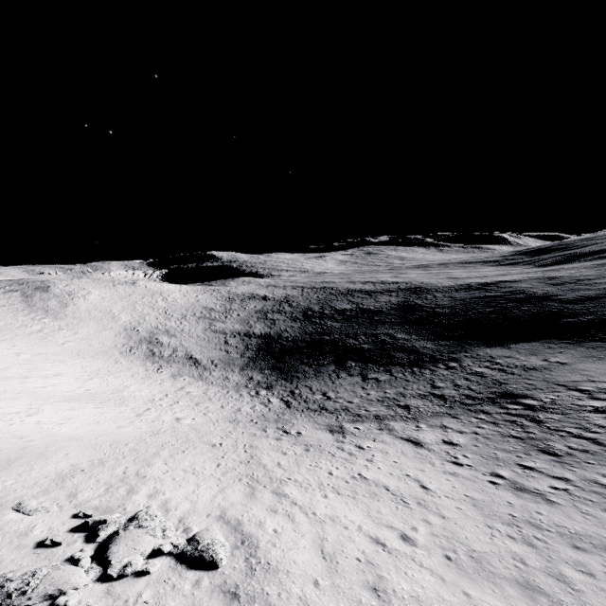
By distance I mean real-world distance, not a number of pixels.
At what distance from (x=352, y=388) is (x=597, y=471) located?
22.2 meters

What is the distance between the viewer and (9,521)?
10.5 meters

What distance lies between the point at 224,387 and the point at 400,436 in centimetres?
2597

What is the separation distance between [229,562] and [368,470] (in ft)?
29.9

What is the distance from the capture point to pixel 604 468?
13422 mm

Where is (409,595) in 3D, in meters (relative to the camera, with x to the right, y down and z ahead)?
(2.77, 7.58, 7.87)

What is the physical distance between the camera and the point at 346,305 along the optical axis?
7431 cm

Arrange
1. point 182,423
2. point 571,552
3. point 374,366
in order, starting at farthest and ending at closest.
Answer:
point 374,366
point 182,423
point 571,552

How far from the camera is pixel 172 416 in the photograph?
1096 inches

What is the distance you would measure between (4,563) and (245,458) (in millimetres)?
11495

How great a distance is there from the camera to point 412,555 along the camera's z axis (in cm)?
943

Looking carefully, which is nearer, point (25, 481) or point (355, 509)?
point (355, 509)

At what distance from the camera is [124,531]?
9.96 m

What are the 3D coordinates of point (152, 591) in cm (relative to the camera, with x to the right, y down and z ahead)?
(-394, 756, 795)

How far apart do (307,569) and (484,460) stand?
11.6 m

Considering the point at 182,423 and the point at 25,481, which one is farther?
the point at 182,423

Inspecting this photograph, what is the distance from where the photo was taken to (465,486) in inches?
533

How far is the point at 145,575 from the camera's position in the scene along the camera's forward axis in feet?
27.9

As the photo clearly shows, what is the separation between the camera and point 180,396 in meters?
34.8

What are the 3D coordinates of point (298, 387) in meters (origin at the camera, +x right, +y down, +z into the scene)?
(-0.53, 10.56, 37.75)

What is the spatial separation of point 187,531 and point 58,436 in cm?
1327

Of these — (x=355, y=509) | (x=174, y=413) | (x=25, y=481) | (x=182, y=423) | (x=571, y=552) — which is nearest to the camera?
(x=571, y=552)

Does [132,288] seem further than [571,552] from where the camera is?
Yes
